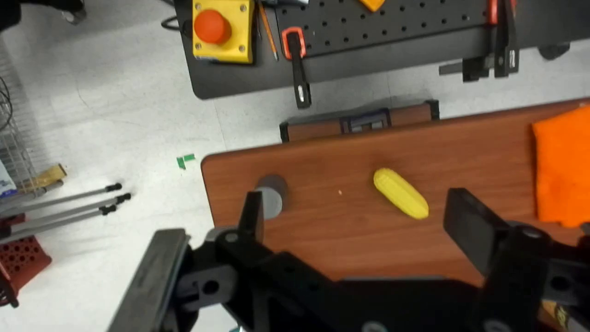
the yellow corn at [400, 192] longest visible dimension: 8.9 cm
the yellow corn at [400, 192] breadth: 3.3 cm
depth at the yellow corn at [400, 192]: 42.8 cm
